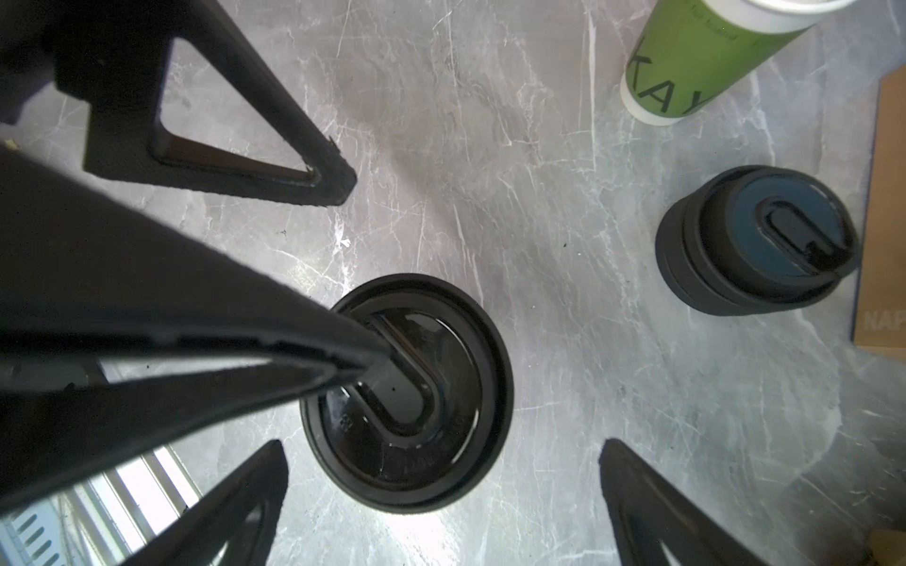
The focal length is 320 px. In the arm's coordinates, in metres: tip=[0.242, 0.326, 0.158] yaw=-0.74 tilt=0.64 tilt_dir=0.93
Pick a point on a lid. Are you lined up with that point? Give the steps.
Lid: pixel (407, 392)
Going straight down, the gripper lands at: (443, 431)
Gap right in the image ≈ -0.014 m
Gap up in the image ≈ 0.013 m
Image right, in the arm's axes = (cos(yaw), sin(yaw)) = (cos(-0.74), sin(-0.74)) = (0.738, -0.674)
Image up, in the arm's axes = (-sin(yaw), cos(yaw)) = (0.674, 0.738)
Move = gap right × image right + gap up × image up = -0.014 × (0.738, -0.674) + 0.013 × (0.674, 0.738) = (-0.002, 0.019) m
Target = tip + move = (0.242, 0.326) + (-0.002, 0.019) = (0.240, 0.345) m
Length of the move = √((-0.002)² + 0.019²) = 0.019 m
Lined up (within 0.02 m)? 0.019 < 0.02, so yes
